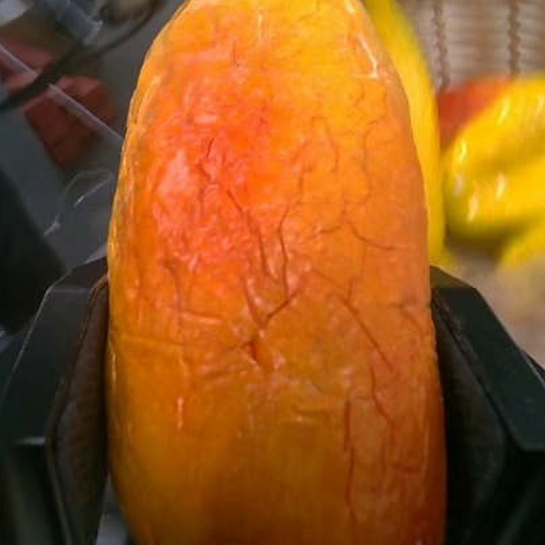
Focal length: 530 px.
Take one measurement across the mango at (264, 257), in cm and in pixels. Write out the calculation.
True span ≈ 4.1 cm
Endpoints: (107, 257), (426, 257)
Span in pixels = 426 − 107 = 319 px
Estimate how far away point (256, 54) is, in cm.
7.1
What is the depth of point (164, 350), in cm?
6.1
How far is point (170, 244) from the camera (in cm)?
6.3
